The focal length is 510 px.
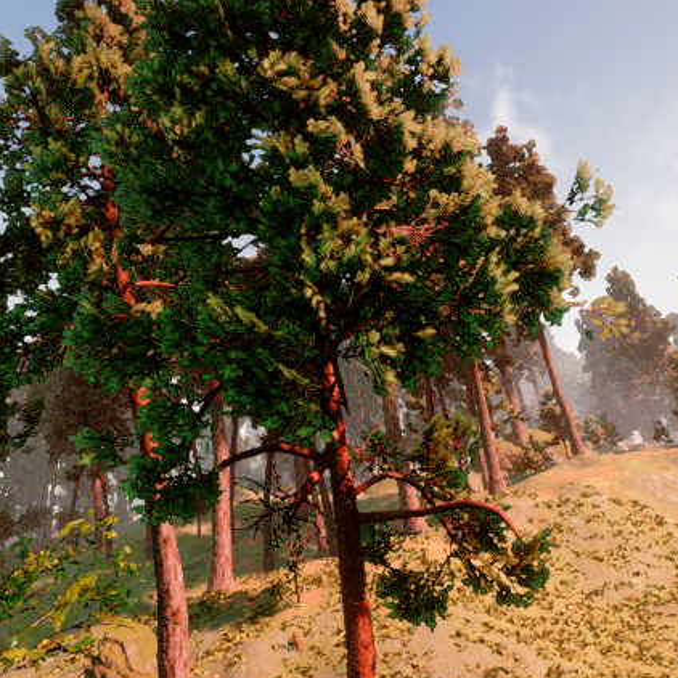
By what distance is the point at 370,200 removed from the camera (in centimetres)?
842

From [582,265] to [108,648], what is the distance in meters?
43.4

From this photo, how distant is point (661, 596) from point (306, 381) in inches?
1142

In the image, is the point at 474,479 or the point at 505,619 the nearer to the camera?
the point at 505,619

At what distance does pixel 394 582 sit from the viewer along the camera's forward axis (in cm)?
1035

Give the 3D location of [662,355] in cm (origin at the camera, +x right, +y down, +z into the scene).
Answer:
(4921, 197, 8276)

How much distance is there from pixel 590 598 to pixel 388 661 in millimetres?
12228

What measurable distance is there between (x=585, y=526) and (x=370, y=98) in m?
31.1

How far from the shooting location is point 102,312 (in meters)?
7.40

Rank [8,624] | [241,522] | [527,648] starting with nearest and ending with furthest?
[527,648] → [8,624] → [241,522]

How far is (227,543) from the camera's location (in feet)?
106

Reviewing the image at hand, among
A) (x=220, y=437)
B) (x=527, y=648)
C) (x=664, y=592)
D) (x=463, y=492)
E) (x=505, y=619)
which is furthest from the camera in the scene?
(x=220, y=437)

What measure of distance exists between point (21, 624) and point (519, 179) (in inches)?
2203

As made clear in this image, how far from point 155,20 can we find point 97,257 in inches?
378

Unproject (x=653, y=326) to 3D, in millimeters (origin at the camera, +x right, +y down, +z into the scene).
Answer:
(48518, -2453, 83451)

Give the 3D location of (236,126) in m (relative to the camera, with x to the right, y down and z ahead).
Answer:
(-2.01, -4.21, 9.60)

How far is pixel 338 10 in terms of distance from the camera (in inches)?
334

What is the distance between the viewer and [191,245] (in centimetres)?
858

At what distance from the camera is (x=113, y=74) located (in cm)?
1561

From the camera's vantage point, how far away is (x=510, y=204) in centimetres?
714

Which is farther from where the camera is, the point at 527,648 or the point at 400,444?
the point at 400,444

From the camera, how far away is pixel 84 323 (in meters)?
7.97

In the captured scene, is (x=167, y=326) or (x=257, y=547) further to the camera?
(x=257, y=547)
